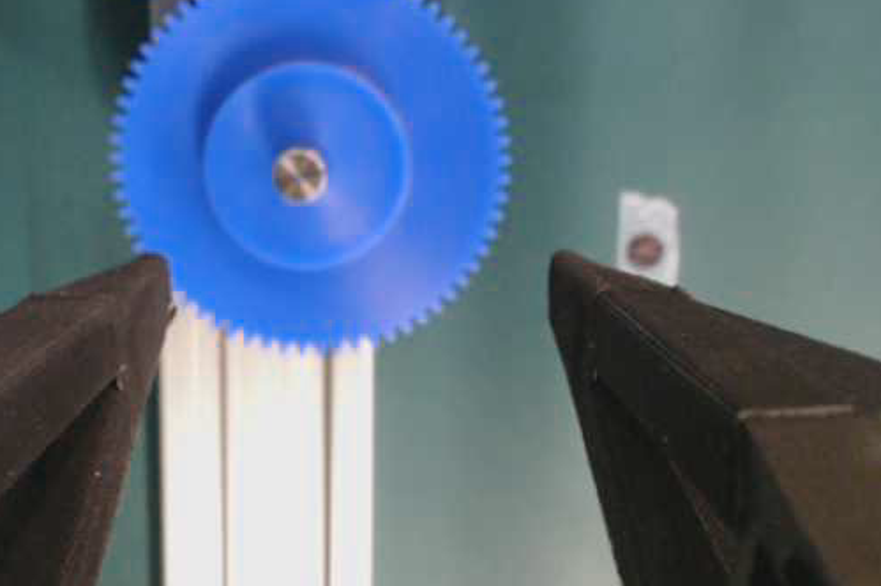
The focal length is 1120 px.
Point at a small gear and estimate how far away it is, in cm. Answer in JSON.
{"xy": [311, 156], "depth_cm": 25.8}
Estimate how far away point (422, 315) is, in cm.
29.2
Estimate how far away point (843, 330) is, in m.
0.35
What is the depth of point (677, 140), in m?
0.34
